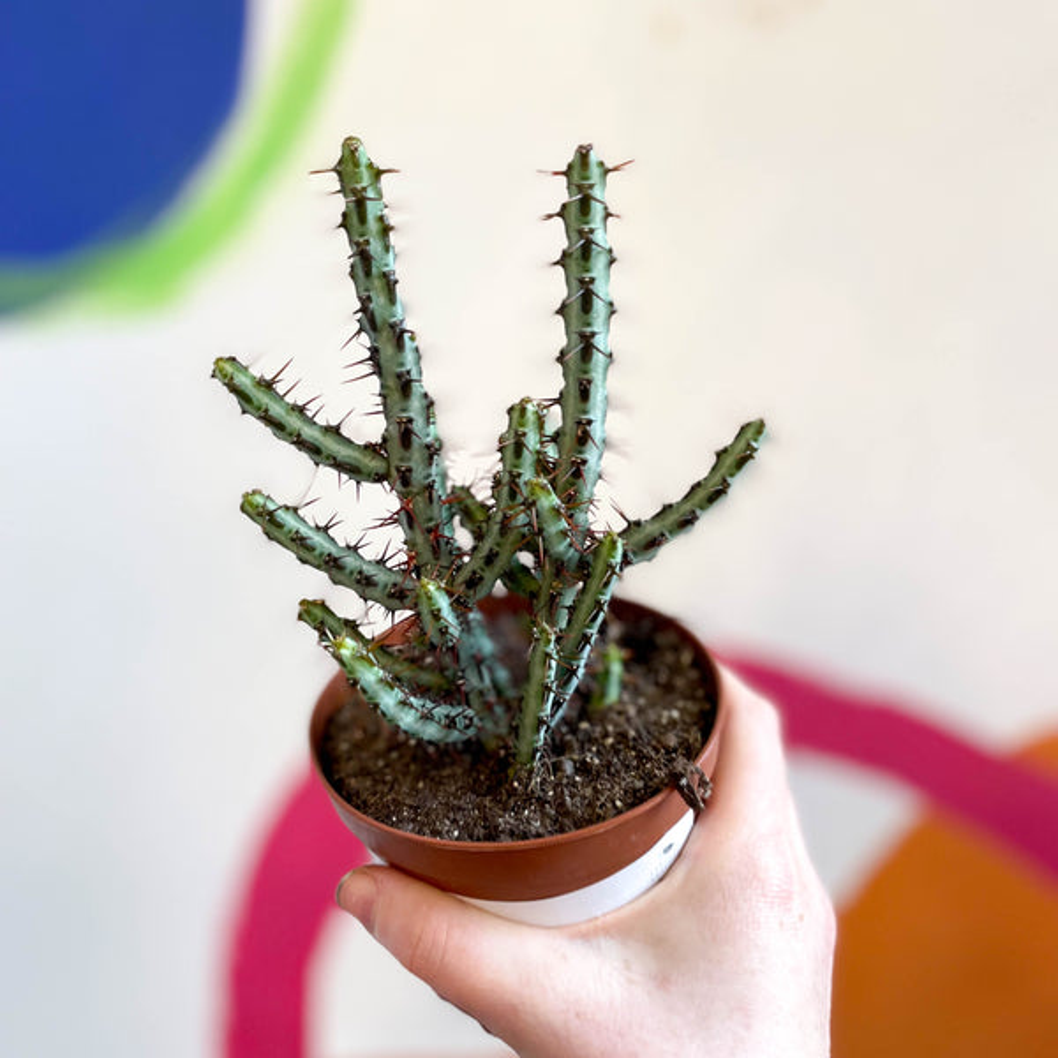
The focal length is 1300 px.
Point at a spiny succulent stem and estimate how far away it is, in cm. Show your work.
Position in the image: (494, 524)
Endpoints: (351, 138), (489, 746)
Span in pixels = sqrt((489 - 351)^2 + (746 - 138)^2) = 623 px
True span ≈ 14.2 cm
Depth = focal length * true span / span in pixels = 1300 * 14.2 / 623 = 29.6 cm
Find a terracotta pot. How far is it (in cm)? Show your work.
Position in the image: (542, 859)
Endpoints: (362, 841), (690, 824)
Span in pixels = sqrt((690 - 362)^2 + (841 - 824)^2) = 328 px
True span ≈ 7.7 cm
Depth = focal length * true span / span in pixels = 1300 * 7.7 / 328 = 30.5 cm
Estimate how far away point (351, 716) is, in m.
0.362
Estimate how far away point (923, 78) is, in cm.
40.9
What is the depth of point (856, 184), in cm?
42.7
